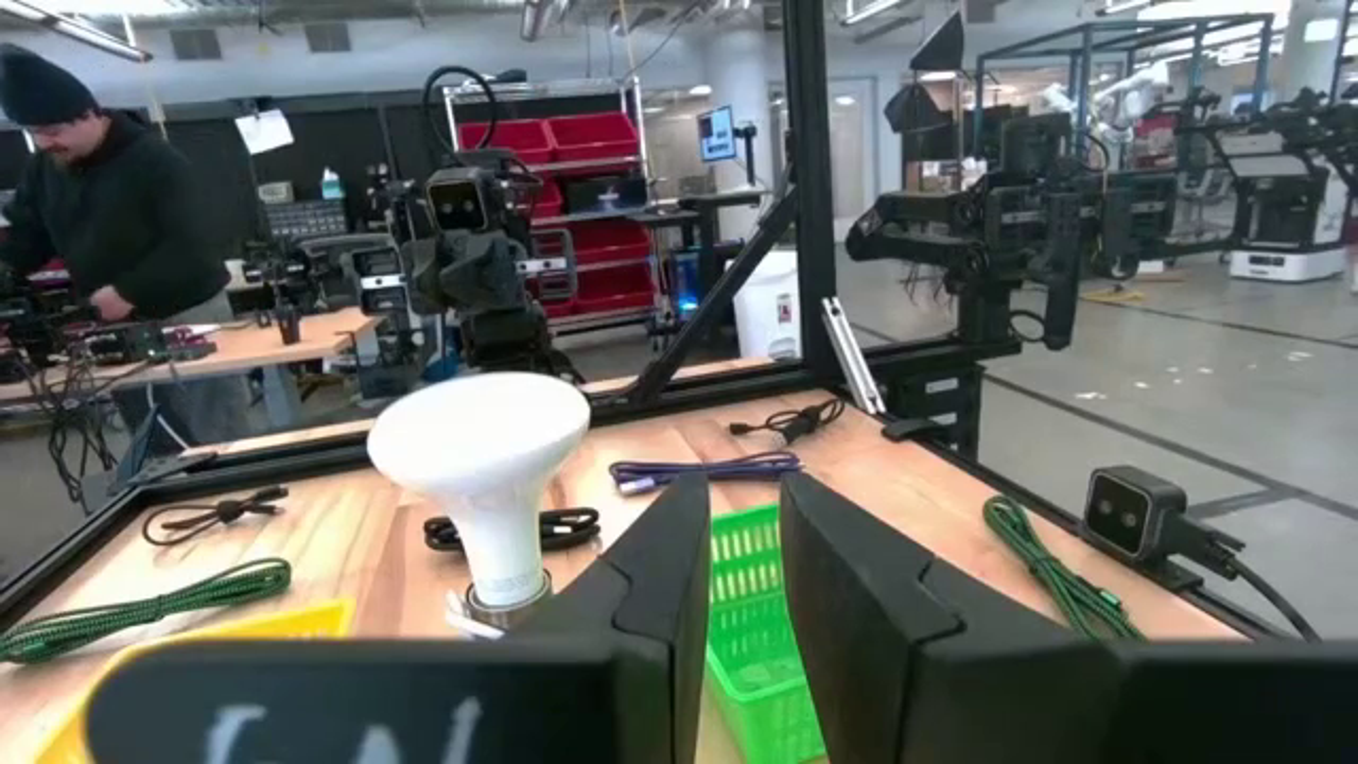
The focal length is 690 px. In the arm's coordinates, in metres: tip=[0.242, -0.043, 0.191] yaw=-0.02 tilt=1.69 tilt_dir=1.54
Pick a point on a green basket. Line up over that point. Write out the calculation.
Green basket: pixel (767, 707)
Where the gripper would land: below the picture
Gap right in the picture: about 0.008 m
Gap up in the picture: about 0.140 m
Picture right, in the arm's axes = (cos(yaw), sin(yaw)) = (cos(-0.02), sin(-0.02)) = (1.000, -0.020)
Picture up, in the arm's axes = (-sin(yaw), cos(yaw)) = (0.020, 1.000)
Move = gap right * picture right + gap up * picture up = 0.008 * (1.000, -0.020) + 0.140 * (0.020, 1.000) = (0.011, 0.140) m
Goal = tip + move = (0.242, -0.043) + (0.011, 0.140) = (0.253, 0.097) m
Length of the move = sqrt(0.011^2 + 0.140^2) = 0.140 m
Lined up before moving (within 0.02 m)? 0.140 >= 0.02, so no
